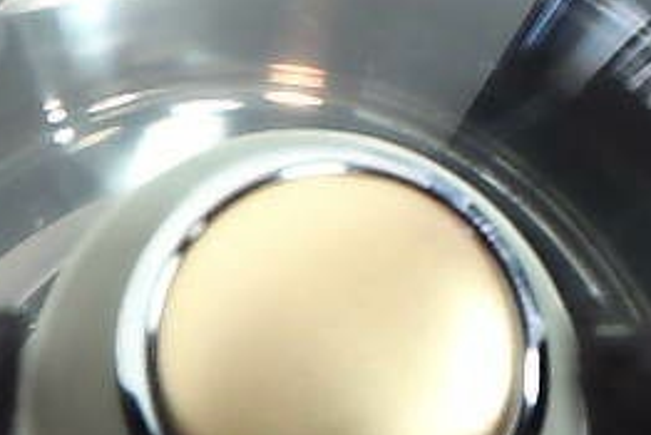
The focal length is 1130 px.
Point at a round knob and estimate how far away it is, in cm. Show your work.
Pixel: (341, 344)
Opposite edges: (157, 357), (523, 357)
Apparent size = 523 − 157 = 366 px
True size ≈ 3.9 cm
Distance from the camera = focal length × true size ÷ apparent size = 1130 × 3.9 ÷ 366 = 12.0 cm
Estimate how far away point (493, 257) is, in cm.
12.5
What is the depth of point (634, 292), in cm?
23.5
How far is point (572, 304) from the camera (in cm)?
24.2
